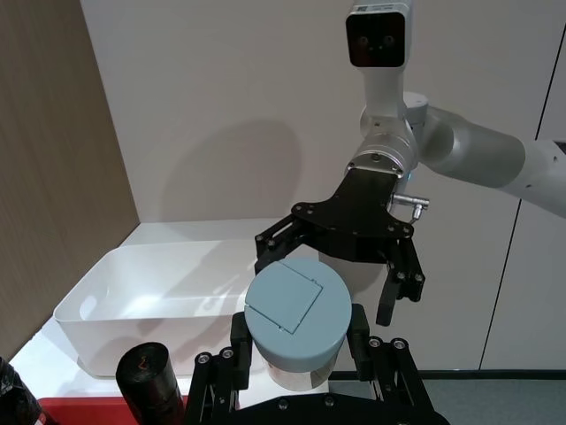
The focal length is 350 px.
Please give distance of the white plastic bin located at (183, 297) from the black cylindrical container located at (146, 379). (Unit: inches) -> Around 14.2 inches.
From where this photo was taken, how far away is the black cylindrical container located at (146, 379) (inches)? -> Looks like 11.6 inches.
